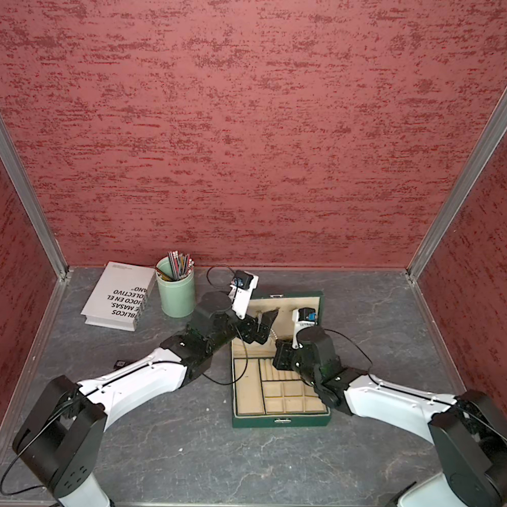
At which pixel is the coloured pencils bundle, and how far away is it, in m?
(180, 265), 1.042 m
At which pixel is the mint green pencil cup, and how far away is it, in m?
(182, 300), 1.040 m
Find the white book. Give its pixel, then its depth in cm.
(118, 299), 109.3 cm
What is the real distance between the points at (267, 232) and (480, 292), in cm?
60.1
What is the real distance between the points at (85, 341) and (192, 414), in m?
0.384
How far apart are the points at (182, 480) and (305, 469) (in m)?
0.277
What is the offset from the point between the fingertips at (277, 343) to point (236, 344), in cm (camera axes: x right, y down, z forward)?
-9.9, 0.7, 4.2
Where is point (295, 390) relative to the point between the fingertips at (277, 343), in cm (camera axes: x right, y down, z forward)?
4.2, 11.5, -1.3
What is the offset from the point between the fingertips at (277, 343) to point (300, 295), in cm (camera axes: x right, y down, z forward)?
5.2, -11.9, -3.2
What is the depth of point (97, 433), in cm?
45.7
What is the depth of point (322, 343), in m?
0.690
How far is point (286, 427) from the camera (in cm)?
89.3
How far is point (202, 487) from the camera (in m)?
0.812
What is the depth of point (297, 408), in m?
0.867
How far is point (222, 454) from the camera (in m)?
0.857
